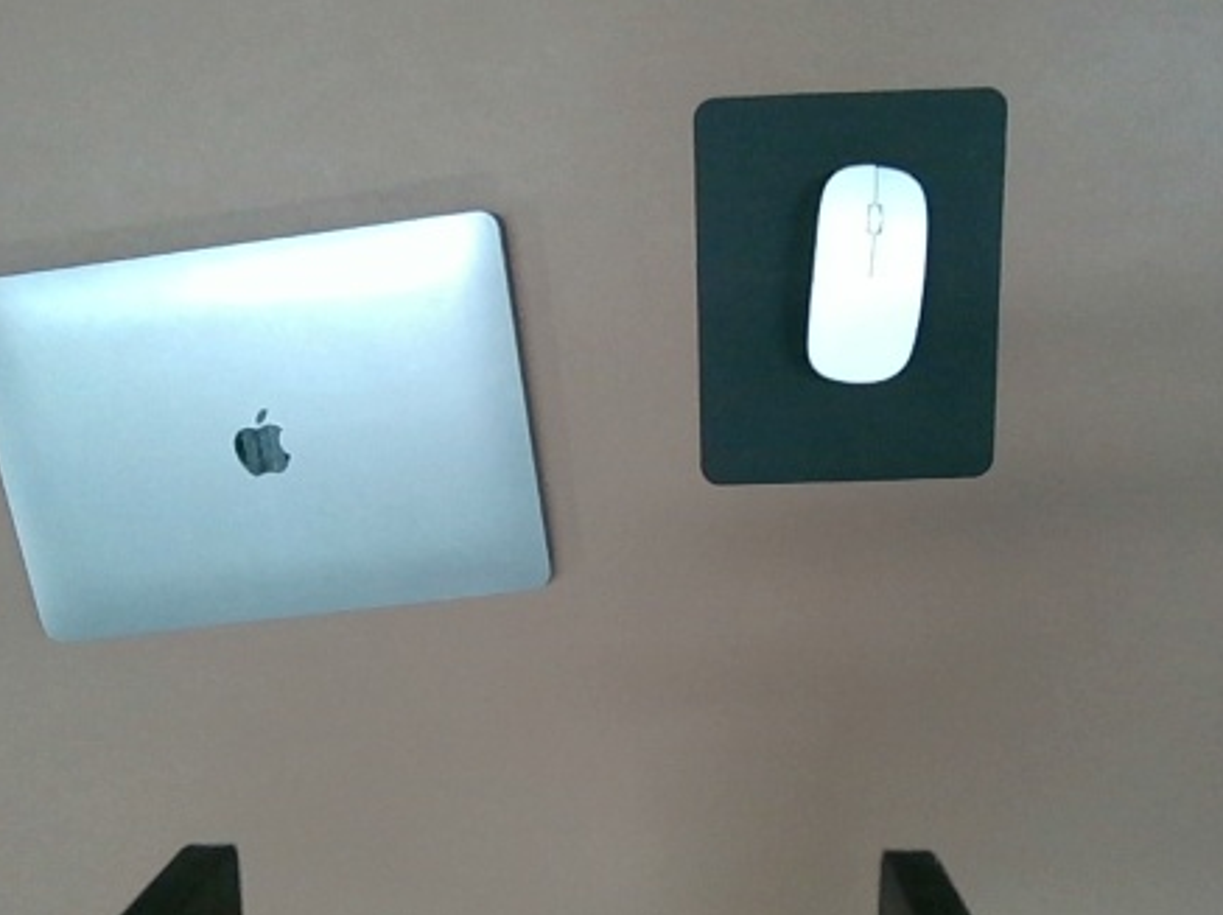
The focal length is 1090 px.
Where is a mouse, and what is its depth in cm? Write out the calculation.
Pixel: (871, 258)
Edges: (859, 385), (878, 167)
Size in the image = sqrt((878 - 859)^2 + (385 - 167)^2) = 219 px
Real size: about 11.3 cm
Distance from the camera = focal length * real size / size in the image = 1090 * 11.3 / 219 = 56.2 cm
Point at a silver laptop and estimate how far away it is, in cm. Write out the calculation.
Pixel: (261, 429)
Edges: (2, 469), (526, 397)
Size in the image = sqrt((526 - 2)^2 + (469 - 397)^2) = 529 px
Real size: about 30.7 cm
Distance from the camera = focal length * real size / size in the image = 1090 * 30.7 / 529 = 63.3 cm
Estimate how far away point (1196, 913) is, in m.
0.68
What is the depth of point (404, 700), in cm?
65.4
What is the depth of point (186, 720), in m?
0.66
